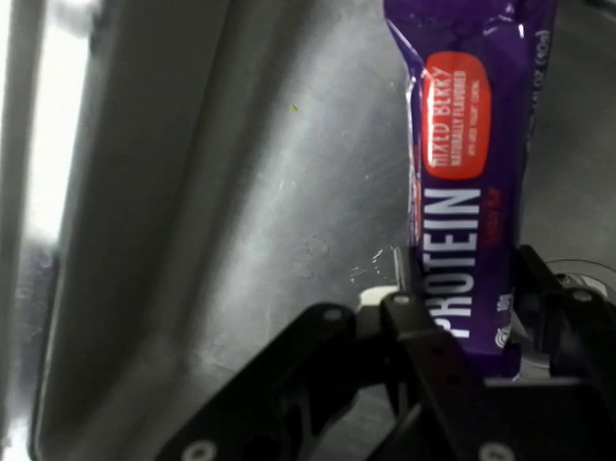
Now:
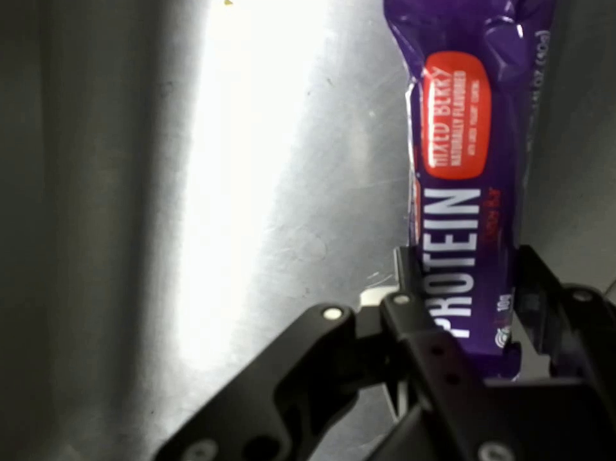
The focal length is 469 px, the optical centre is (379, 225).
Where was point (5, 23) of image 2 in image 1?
[183, 119]
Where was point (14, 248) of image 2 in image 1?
[153, 233]
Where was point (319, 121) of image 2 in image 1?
[335, 176]
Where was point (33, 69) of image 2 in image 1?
[187, 139]
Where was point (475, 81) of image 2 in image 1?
moved
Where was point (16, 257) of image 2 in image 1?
[153, 238]
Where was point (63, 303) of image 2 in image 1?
[162, 267]
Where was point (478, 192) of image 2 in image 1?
moved
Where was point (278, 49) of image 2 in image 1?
[318, 136]
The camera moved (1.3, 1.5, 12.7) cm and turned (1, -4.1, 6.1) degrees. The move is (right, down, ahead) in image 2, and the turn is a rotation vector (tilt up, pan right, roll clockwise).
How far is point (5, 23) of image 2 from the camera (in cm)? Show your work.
In image 1: (183, 119)
Lens distortion: small
With the camera's turn undone = (183, 119) rotated by (-1, 4.1, -6.1) degrees = (213, 149)
Shift in x = 213 - 5 = 208 px
Pixels from centre = 213 - 379 = -166 px
Depth = (focal length * move right - pixels from centre * move ahead) / shift = (469 * 1.3 - (-166) * 12.7) / 208 = (609.7 - (-2108.2)) / 208 = 2717.9 / 208 = 13.1 cm
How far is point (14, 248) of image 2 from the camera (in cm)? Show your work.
In image 1: (153, 233)
Lens distortion: small
With the camera's turn undone = (153, 233) rotated by (-1, 4.1, -6.1) degrees = (195, 262)
Shift in x = 195 - 14 = 181 px
Pixels from centre = 195 - 379 = -184 px
Depth = (focal length * move right - pixels from centre * move ahead) / shift = (469 * 1.3 - (-184) * 12.7) / 181 = (609.7 - (-2336.8)) / 181 = 2946.5 / 181 = 16.3 cm
